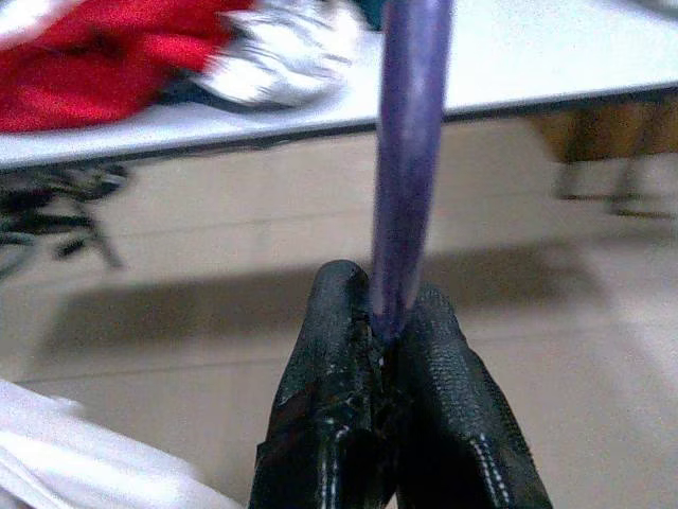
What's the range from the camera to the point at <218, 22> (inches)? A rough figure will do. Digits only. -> 17
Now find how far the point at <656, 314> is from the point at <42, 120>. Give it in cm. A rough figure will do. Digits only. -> 116
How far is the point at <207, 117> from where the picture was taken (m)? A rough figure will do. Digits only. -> 0.38
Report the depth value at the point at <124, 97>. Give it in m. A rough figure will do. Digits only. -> 0.39
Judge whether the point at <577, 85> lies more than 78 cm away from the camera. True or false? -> false
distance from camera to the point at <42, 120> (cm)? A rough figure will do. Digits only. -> 39
